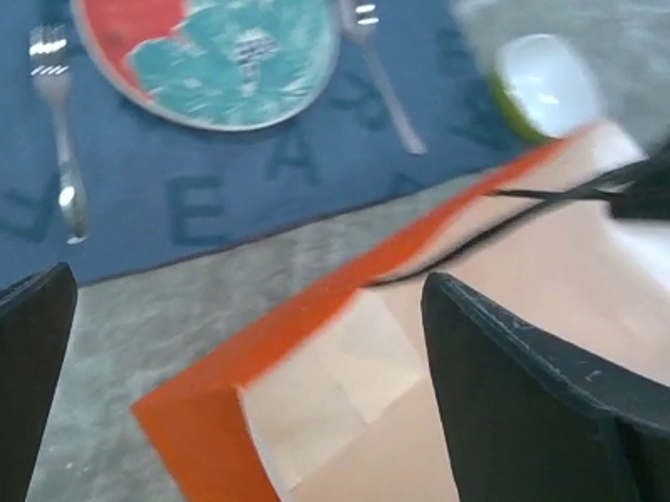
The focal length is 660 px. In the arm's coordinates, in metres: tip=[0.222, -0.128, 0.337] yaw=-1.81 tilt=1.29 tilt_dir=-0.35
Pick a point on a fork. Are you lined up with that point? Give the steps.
Fork: at (49, 67)
Going straight down, the gripper lands at: (88, 403)
Error right in the image ≈ -0.057 m
Error up in the image ≈ 0.239 m
Image right, in the arm's axes = (cos(yaw), sin(yaw)) = (cos(-1.81), sin(-1.81)) = (-0.237, -0.972)
Image up, in the arm's axes = (-sin(yaw), cos(yaw)) = (0.972, -0.237)
Move = error right × image right + error up × image up = -0.057 × (-0.237, -0.972) + 0.239 × (0.972, -0.237) = (0.246, -0.001) m
New position = tip + move = (0.222, -0.128) + (0.246, -0.001) = (0.468, -0.129) m
Length of the move = √(0.246² + (-0.001)²) = 0.246 m
Lined up (within 0.02 m)? 0.246 ≥ 0.02, so no
